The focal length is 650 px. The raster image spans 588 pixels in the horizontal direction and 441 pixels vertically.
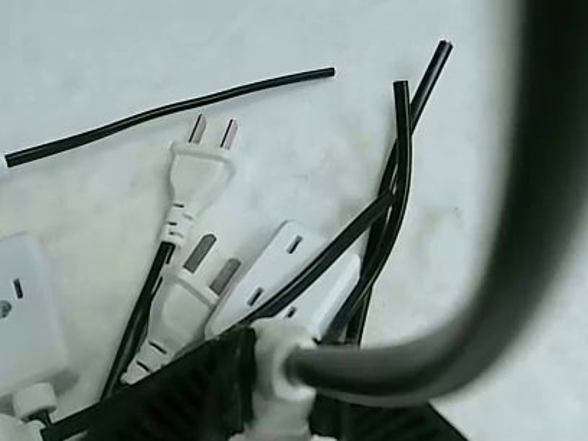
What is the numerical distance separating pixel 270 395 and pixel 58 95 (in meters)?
0.20

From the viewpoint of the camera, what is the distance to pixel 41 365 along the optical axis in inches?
7.34

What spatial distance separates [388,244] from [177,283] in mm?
72

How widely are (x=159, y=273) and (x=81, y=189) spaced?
53 millimetres

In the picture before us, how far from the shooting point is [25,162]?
9.73 inches

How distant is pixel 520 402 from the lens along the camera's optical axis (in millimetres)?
196

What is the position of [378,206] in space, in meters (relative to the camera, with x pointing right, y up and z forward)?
(0.029, 0.005, 0.223)

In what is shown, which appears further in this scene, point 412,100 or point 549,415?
point 412,100

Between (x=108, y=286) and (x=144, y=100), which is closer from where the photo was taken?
(x=108, y=286)

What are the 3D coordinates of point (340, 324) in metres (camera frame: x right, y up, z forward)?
(0.015, -0.033, 0.203)

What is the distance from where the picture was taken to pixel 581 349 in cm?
20.4

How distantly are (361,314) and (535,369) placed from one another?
56 millimetres

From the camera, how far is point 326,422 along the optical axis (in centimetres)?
11.5

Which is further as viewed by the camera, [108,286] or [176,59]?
[176,59]

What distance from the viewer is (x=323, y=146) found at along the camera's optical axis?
0.25 meters

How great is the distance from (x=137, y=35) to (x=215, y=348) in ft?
0.69

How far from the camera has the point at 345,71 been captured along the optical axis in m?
0.27

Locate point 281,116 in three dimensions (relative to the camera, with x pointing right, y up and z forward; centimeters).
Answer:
(-0.5, 4.1, 26.0)

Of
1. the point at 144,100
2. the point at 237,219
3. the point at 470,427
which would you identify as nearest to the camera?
the point at 470,427

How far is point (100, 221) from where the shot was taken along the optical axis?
0.23 metres

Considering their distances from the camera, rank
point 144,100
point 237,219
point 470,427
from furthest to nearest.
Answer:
1. point 144,100
2. point 237,219
3. point 470,427

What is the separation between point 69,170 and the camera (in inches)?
9.86

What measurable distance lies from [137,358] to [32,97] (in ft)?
0.44
